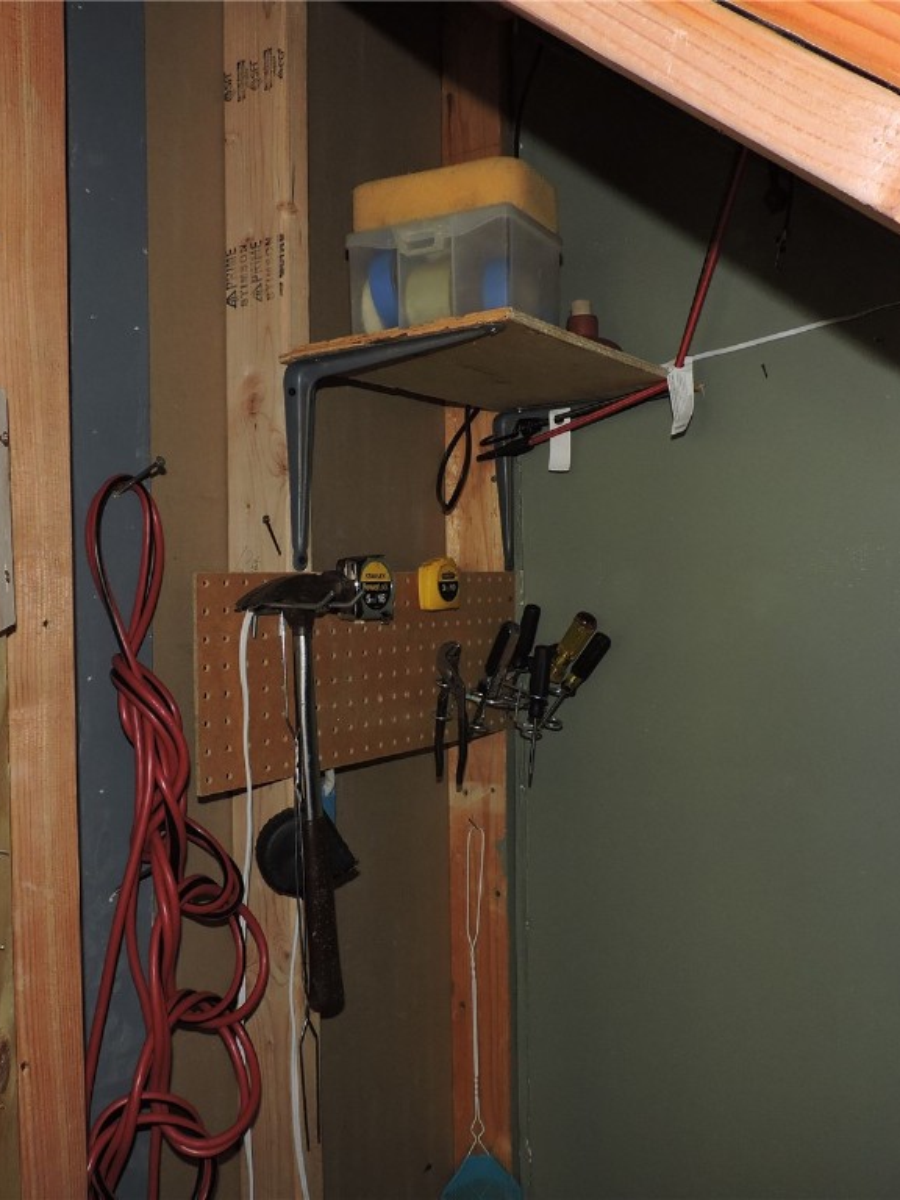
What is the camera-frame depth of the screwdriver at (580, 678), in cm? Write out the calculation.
Edge pixels: (606, 633), (545, 729)
Physical size across the line of sight ≈ 13.1 cm
Apparent size = √((606 - 545)² + (729 - 633)²) = 114 px
Focal length ≈ 1110 px
Distance = focal length × physical size / apparent size = 1110 × 13.1 / 114 = 127.6 cm
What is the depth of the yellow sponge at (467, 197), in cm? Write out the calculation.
Edge pixels: (352, 194), (555, 195)
Physical size across the line of sight ≈ 20.7 cm
Apparent size = √((555 - 352)² + (195 - 194)²) = 203 px
Distance = focal length × physical size / apparent size = 1110 × 20.7 / 203 = 113.2 cm
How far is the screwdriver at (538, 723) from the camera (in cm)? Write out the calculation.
Edge pixels: (543, 644), (530, 785)
Physical size across the line of sight ≈ 16.0 cm
Apparent size = √((543 - 530)² + (785 - 644)²) = 142 px
Distance = focal length × physical size / apparent size = 1110 × 16.0 / 142 = 125.1 cm
